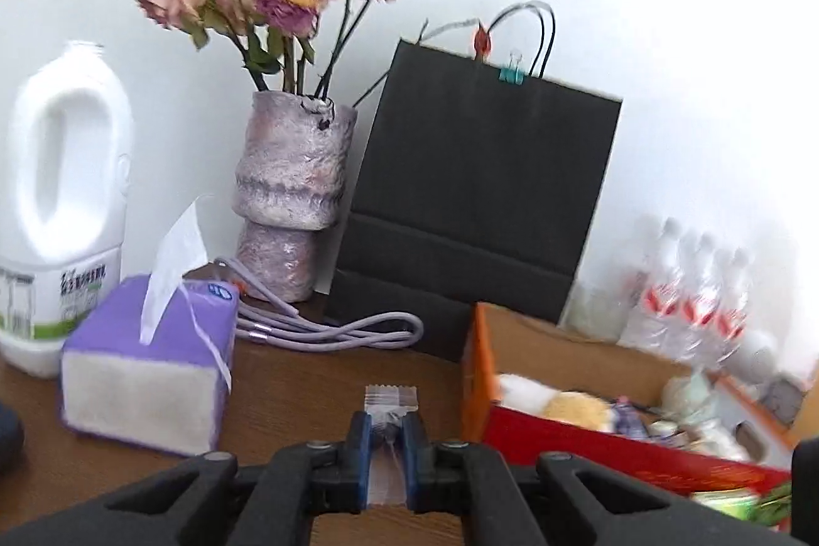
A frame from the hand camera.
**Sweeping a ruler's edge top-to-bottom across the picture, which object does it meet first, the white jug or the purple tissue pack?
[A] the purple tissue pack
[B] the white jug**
[B]

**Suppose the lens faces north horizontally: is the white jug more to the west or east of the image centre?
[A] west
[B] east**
[A]

